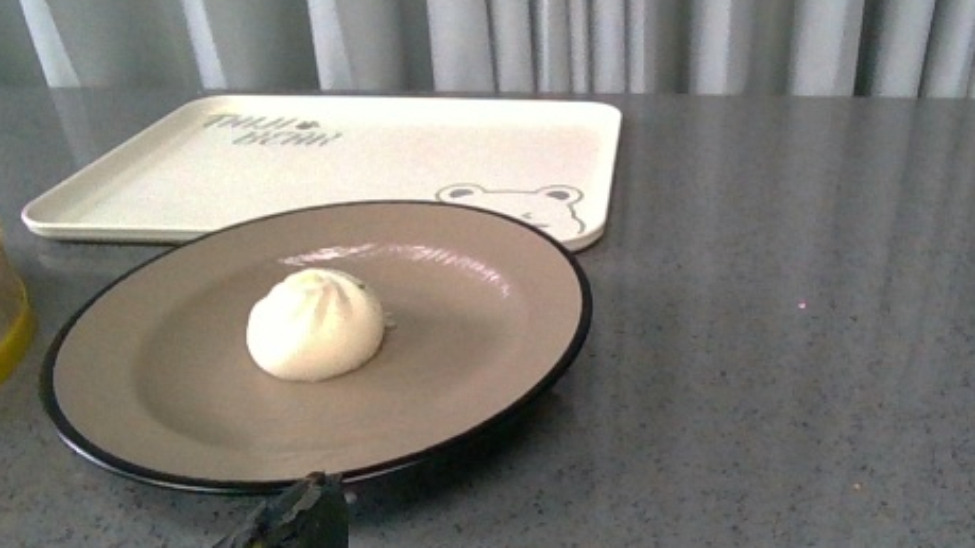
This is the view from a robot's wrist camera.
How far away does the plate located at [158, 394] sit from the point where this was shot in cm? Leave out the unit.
33.9

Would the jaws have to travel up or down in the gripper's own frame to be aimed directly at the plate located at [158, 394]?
down

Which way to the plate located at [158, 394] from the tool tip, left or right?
left

